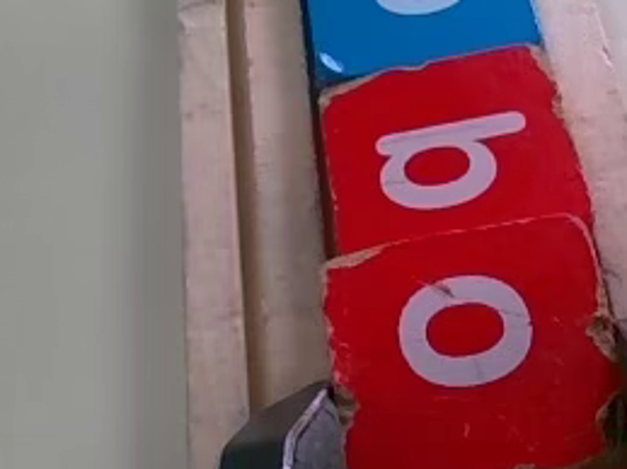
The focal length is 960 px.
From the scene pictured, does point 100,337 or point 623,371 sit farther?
point 100,337

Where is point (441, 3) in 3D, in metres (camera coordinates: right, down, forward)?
(0.018, -0.032, 0.136)

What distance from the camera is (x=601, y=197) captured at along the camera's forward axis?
4.88 inches

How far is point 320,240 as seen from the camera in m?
0.125

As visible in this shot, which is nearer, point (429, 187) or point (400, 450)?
point (400, 450)

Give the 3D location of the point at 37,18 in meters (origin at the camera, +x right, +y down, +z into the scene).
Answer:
(-0.044, -0.035, 0.164)

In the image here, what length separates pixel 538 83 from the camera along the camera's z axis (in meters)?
0.126

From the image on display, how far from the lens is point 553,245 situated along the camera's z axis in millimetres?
102

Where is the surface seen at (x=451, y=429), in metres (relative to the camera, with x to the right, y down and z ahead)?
(0.014, 0.019, 0.092)

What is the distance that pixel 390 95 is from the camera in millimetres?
127

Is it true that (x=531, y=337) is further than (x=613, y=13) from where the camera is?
No

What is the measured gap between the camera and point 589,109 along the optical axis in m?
0.132

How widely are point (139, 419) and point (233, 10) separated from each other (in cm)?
6.2

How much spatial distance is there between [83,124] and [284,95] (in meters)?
0.033

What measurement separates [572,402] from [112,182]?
0.079 m

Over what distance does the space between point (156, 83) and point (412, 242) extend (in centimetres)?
6.3

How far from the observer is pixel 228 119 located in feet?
0.445

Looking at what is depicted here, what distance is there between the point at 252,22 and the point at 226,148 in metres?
0.022

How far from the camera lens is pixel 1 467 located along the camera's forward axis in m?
0.121

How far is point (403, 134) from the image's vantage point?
0.405 feet

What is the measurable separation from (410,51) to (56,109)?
0.185ft
